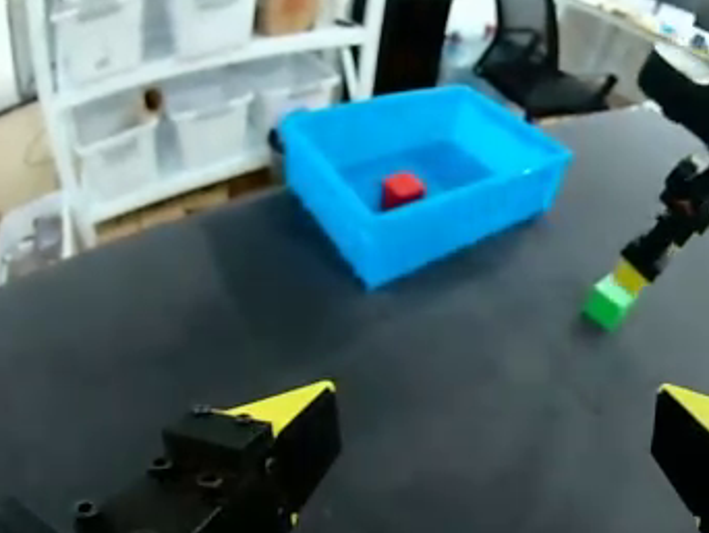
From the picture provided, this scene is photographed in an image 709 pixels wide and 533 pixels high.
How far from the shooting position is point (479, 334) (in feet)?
1.01

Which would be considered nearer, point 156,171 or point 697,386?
point 697,386

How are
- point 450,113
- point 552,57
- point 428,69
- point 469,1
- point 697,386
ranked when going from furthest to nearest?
point 469,1
point 428,69
point 552,57
point 450,113
point 697,386

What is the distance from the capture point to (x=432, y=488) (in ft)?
0.75

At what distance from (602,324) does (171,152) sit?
1.46 metres

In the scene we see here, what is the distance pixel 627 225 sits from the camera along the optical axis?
0.41m

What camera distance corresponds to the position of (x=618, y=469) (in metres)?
0.22

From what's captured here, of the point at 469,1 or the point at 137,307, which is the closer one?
the point at 137,307

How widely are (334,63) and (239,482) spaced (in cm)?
179.3

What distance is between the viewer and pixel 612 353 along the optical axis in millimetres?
291

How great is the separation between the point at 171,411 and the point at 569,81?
5.669ft

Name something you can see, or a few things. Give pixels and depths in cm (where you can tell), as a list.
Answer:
- blue box (419,173)
- green cube (604,303): 30.2 cm

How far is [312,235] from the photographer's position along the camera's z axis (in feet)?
1.25

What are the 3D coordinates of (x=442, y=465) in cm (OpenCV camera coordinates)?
(4.5, 11.8, 23.7)

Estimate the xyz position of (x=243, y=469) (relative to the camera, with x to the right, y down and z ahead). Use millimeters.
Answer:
(-23, 38, 76)

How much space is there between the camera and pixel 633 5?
86.95 inches

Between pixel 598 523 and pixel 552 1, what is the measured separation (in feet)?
4.79

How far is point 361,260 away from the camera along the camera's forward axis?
32.7cm
